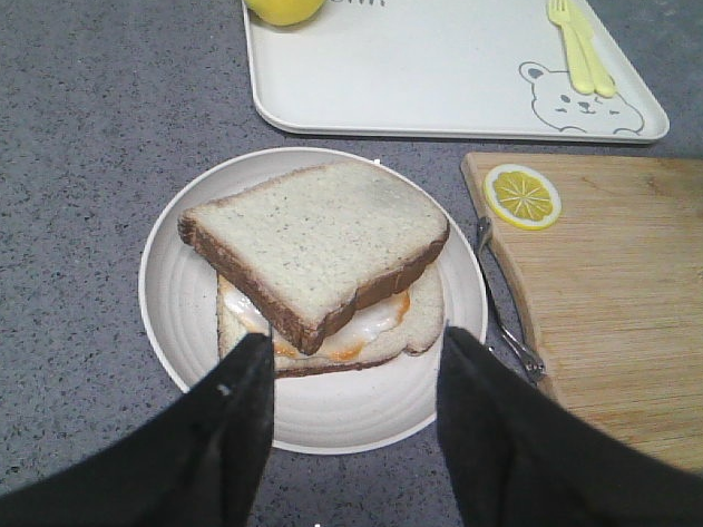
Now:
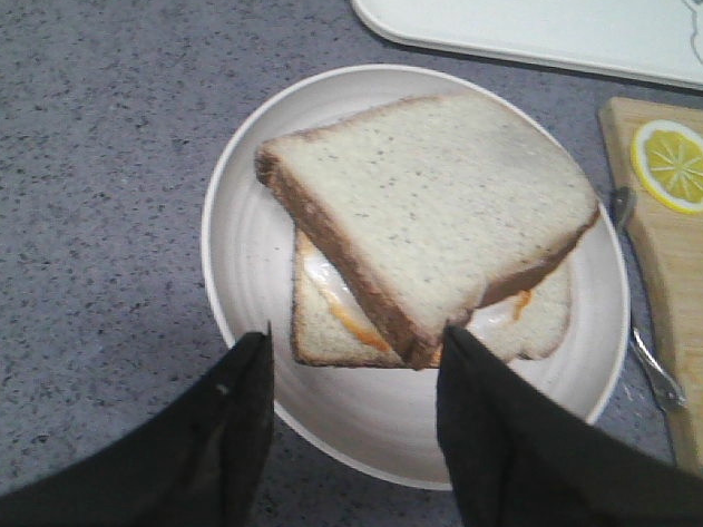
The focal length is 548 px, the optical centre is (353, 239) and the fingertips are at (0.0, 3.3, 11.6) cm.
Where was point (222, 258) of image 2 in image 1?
[158, 309]
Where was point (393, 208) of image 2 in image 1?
[287, 245]
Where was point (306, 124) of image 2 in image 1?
[219, 196]
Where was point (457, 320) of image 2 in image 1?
[333, 312]
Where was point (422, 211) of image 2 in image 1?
[310, 244]
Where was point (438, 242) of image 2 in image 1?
[321, 263]
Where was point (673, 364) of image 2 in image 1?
[534, 343]
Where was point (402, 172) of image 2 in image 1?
[294, 219]
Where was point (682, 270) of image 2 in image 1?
[532, 271]
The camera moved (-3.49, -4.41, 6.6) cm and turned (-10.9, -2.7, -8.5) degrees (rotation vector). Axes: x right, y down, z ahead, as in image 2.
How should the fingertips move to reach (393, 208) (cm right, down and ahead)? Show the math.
Same point in image 1: (287, 245)
Lens distortion: small
With the camera's turn undone = (287, 245) rotated by (10.9, 2.7, 8.5) degrees = (320, 132)
Parallax in y = 132 - 208 = -76 px
Pixels from centre = 132 - 239 = -107 px
Depth = (focal length · move down - pixels from centre · move ahead) / parallax = (548 · (-4.41) - (-107) · 6.6) / (-76) = (-2416.68 - (-706.2)) / (-76) = -1710.48 / (-76) = 22.5 cm
Right of the camera = (x - centre x) · depth / focal length = (393 - 353) · 22.5 / 548 = 1.6 cm
Down from the camera = (y - centre y) · depth / focal length = (208 - 239) · 22.5 / 548 = -1.3 cm
Offset = (right, down, depth) - fingertips = (1.6, -1.3, 22.5) - (0.0, 3.3, 11.6) = (1.6, -4.6, 10.9) cm
Would closing now pinch that exact spot? no
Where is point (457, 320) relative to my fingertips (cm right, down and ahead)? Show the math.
Same point in image 1: (333, 312)
Lens distortion: small
With the camera's turn undone = (333, 312) rotated by (10.9, 2.7, 8.5) degrees = (356, 206)
Parallax in y = 206 - 320 = -114 px
Pixels from centre = 206 - 239 = -33 px
Depth = (focal length · move down - pixels from centre · move ahead) / parallax = (548 · (-4.41) - (-33) · 6.6) / (-114) = (-2416.68 - (-217.8)) / (-114) = -2198.88 / (-114) = 19.3 cm
Right of the camera = (x - centre x) · depth / focal length = (457 - 353) · 19.3 / 548 = 3.7 cm
Down from the camera = (y - centre y) · depth / focal length = (320 - 239) · 19.3 / 548 = 2.9 cm
Offset = (right, down, depth) - fingertips = (3.7, 2.9, 19.3) - (0.0, 3.3, 11.6) = (3.7, -0.4, 7.7) cm
Would closing now pinch that exact spot? no
